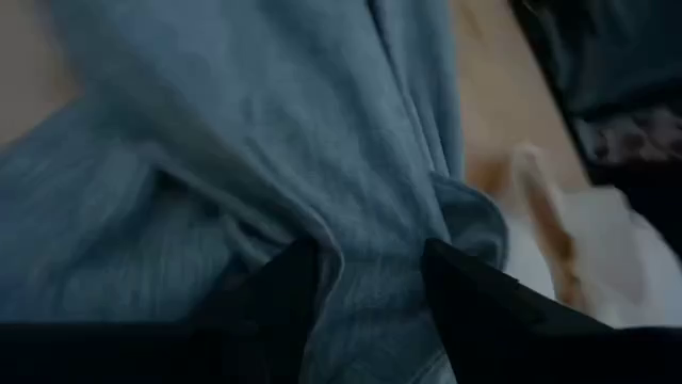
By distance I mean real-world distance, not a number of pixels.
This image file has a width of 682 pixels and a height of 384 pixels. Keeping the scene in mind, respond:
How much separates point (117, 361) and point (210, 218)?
7.6cm

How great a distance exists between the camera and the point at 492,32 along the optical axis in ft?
0.832

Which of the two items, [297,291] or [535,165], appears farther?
[535,165]

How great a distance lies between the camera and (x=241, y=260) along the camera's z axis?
10.7 cm

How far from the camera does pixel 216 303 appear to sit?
6.4 cm

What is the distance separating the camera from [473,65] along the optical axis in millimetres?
235

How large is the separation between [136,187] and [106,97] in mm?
30

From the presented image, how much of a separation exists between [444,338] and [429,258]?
0.072ft

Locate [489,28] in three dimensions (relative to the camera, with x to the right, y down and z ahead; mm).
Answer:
(108, -123, 252)

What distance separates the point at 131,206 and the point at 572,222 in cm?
26.8

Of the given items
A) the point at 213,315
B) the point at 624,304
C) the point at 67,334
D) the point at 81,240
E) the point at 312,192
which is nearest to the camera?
the point at 67,334

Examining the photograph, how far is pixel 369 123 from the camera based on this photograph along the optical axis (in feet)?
0.432

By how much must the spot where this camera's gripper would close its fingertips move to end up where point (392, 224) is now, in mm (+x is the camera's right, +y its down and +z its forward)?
(7, -9, 12)

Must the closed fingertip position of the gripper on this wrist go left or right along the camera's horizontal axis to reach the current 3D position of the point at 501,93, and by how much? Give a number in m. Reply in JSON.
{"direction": "right", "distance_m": 0.105}

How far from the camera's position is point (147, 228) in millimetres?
101

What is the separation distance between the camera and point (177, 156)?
0.107 meters

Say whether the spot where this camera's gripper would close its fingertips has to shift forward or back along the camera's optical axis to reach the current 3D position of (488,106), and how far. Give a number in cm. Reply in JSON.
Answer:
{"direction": "forward", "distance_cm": 13.0}

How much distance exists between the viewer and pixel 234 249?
0.106m

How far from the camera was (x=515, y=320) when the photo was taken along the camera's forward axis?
2.39 inches

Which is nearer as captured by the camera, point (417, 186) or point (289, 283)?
point (289, 283)

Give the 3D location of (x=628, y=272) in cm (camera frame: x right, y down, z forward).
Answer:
(18.6, 5.0, 22.2)

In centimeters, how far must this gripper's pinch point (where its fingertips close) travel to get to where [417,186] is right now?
3.4

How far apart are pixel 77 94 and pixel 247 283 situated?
0.093 metres

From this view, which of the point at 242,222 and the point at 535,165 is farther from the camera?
the point at 535,165

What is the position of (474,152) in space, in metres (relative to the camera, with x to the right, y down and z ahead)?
(0.086, -0.028, 0.225)

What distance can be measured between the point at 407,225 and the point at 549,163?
0.212 metres

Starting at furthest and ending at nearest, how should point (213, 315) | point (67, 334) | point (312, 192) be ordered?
point (312, 192) > point (213, 315) > point (67, 334)
